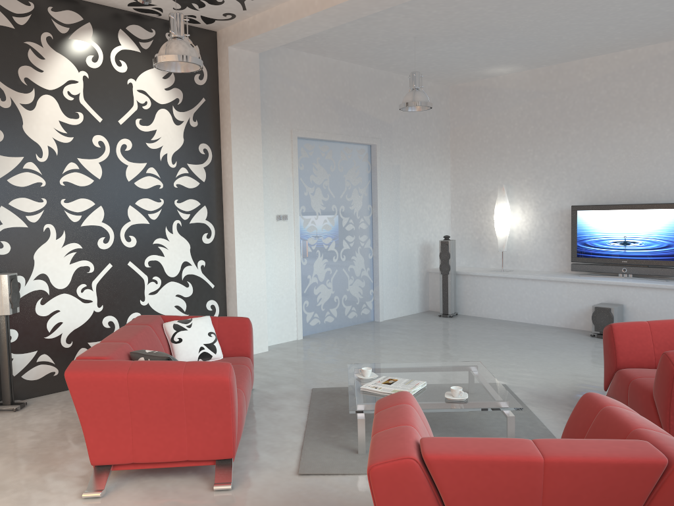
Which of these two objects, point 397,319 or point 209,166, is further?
point 397,319

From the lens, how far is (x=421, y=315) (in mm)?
8611

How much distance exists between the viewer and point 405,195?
28.1 feet

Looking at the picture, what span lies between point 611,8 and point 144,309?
5.51 metres

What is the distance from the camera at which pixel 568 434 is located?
2685 mm

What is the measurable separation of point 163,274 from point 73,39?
2304 mm

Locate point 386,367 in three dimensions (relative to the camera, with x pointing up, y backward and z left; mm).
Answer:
(-922, -4687, -394)

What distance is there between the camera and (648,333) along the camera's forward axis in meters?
4.24

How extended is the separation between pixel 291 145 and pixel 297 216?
33.3 inches

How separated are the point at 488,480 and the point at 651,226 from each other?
6183mm

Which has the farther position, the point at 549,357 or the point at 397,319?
the point at 397,319

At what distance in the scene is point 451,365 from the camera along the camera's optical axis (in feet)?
15.4

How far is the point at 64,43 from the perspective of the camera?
203 inches

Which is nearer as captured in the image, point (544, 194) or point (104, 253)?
point (104, 253)

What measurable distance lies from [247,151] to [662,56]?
5.12 metres

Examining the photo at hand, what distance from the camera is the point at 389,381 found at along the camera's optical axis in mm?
4207

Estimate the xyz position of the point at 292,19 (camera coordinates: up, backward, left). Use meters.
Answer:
(2.14, -5.36, 0.41)

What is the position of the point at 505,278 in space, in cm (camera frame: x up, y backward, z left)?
(-35, -808, -234)

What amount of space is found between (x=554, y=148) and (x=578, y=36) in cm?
174

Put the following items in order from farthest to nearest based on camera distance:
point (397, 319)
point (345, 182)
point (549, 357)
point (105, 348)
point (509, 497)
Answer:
point (397, 319), point (345, 182), point (549, 357), point (105, 348), point (509, 497)

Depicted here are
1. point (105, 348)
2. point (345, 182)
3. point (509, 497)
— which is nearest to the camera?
point (509, 497)

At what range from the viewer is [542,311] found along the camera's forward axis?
7734 mm

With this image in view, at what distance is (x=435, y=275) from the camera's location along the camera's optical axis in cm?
893
